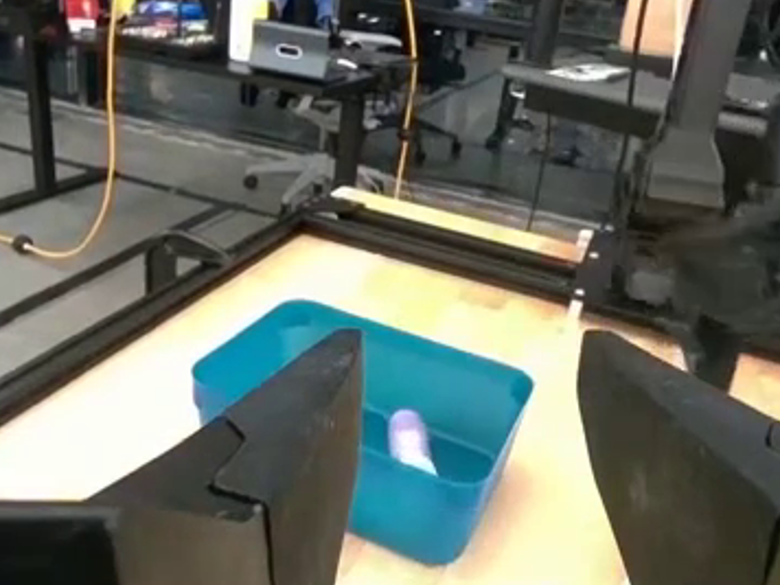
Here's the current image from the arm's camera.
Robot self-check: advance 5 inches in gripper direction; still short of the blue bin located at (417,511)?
yes
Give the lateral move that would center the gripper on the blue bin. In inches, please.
0.2 inches left
